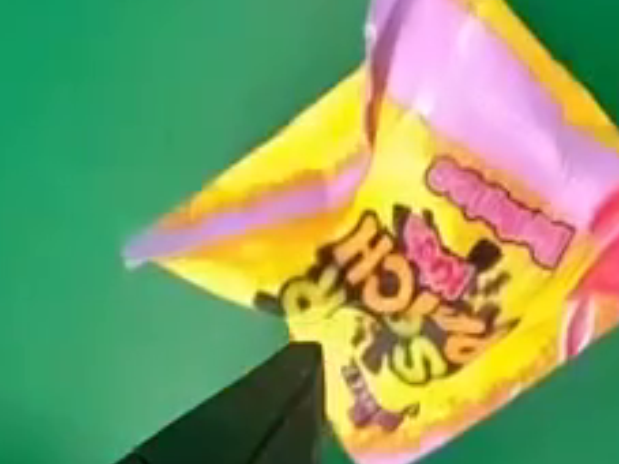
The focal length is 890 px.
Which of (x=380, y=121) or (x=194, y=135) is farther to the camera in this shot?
(x=194, y=135)

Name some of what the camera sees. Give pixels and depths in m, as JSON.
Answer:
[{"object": "small yellow candy", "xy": [432, 266], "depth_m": 0.134}]

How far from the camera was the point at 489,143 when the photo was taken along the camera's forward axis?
12.8 centimetres

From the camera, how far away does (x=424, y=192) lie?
132 mm

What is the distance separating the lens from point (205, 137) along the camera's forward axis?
0.16m

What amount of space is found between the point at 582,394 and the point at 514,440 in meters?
0.02

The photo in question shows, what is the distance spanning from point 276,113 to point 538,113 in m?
0.05

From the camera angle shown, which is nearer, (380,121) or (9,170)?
(380,121)

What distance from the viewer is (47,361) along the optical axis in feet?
0.61

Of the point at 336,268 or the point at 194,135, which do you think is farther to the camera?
the point at 194,135

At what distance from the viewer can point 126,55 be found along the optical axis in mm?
159

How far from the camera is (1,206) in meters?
0.17

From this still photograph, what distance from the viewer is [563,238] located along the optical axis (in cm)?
12.8

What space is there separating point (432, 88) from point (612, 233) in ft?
0.11

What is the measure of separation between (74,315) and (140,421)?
0.03 metres

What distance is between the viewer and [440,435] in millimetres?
145

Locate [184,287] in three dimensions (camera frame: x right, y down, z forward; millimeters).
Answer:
(-24, 11, 172)

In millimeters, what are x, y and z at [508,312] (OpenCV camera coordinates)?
(31, 12, 134)
